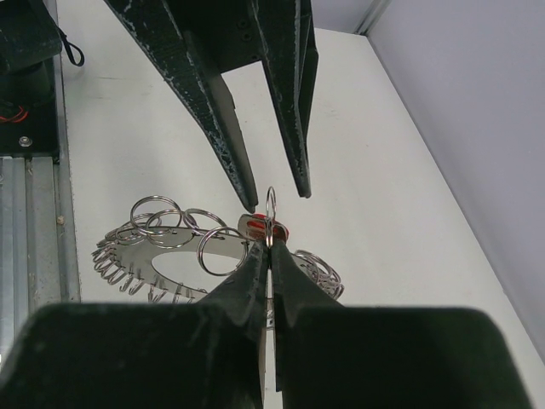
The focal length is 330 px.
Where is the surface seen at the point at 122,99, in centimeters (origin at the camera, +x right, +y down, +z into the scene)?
(-23.3, -16.5, 50.6)

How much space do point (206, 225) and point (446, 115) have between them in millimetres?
578

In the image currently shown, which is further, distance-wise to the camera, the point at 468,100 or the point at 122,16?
the point at 468,100

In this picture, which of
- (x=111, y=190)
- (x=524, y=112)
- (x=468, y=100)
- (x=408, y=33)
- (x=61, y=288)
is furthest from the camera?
(x=408, y=33)

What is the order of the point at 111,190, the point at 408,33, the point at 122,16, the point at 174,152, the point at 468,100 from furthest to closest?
the point at 408,33 > the point at 468,100 > the point at 174,152 > the point at 111,190 > the point at 122,16

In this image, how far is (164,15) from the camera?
0.355 feet

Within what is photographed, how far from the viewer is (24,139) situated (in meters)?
0.418

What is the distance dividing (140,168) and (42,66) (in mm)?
168

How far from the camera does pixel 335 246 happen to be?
0.529 metres

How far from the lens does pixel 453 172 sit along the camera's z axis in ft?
2.340

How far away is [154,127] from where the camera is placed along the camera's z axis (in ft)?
1.655

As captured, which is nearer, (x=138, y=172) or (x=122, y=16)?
(x=122, y=16)

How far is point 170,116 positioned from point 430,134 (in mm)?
571

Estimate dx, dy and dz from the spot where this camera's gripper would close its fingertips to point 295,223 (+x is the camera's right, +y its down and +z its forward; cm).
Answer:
(3.5, 0.9, 37.2)

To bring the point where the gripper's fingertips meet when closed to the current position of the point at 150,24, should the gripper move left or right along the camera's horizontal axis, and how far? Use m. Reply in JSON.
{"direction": "left", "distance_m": 0.040}

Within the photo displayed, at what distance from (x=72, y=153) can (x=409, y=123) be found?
2.203 ft

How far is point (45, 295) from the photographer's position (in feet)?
1.186

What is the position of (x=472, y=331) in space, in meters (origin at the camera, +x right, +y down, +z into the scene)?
(0.020, 0.013, 0.033)

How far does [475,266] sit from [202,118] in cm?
66.4

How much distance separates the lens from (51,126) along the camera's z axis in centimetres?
43.9

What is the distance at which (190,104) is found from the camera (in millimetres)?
124

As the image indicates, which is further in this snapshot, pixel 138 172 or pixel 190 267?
pixel 138 172

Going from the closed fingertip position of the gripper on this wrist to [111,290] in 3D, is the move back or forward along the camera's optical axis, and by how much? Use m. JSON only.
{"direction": "forward", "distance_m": 0.237}

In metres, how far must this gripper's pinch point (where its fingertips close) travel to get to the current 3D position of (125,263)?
0.083

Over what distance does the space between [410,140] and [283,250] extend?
693 mm

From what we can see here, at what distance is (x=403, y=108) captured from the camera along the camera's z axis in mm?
771

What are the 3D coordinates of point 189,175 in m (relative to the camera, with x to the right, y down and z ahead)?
(-0.124, -0.046, 0.490)
